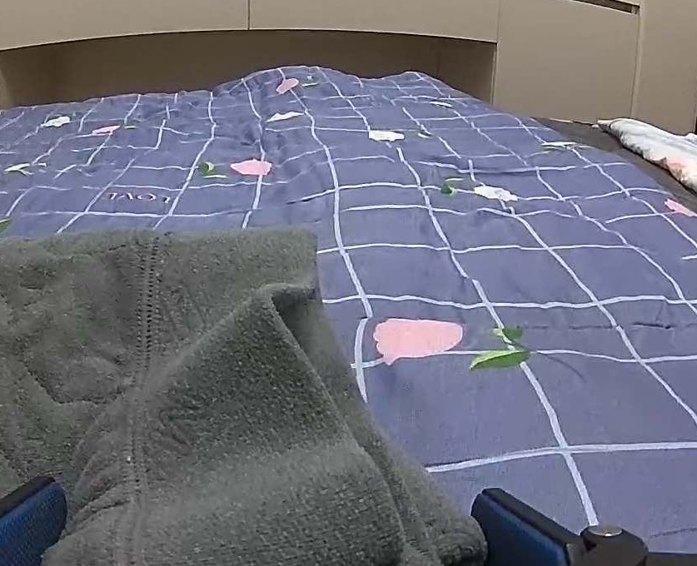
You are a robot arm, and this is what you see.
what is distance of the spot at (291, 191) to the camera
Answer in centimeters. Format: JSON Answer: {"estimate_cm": 51.1}
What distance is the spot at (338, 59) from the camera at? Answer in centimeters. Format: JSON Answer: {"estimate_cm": 174.4}
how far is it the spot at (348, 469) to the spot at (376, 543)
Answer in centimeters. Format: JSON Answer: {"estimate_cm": 1.5}
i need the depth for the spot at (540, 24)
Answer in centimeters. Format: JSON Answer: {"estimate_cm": 162.0}
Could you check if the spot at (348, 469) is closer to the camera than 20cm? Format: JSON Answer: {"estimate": true}
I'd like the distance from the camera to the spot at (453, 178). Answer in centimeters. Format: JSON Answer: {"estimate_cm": 54.3}
